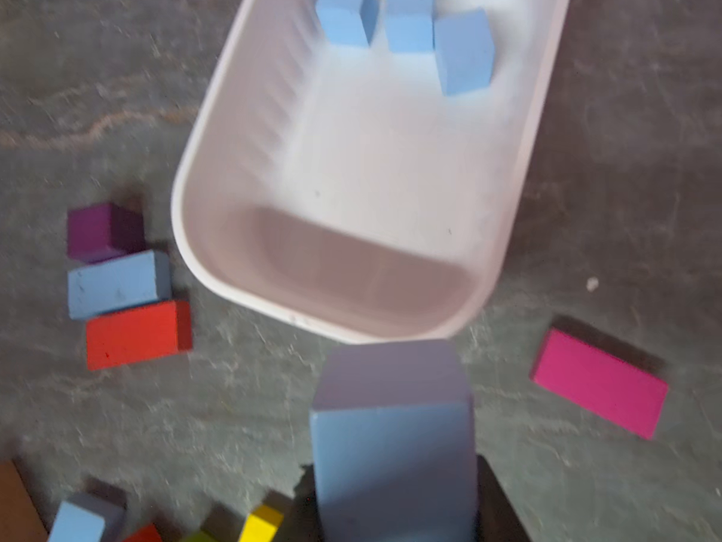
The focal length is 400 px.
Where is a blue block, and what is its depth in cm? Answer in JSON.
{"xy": [392, 407], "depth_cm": 7.0}
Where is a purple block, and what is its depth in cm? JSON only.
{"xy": [106, 227], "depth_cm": 24.4}
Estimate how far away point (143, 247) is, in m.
0.270
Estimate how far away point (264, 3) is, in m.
0.227
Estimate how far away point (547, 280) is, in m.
0.233
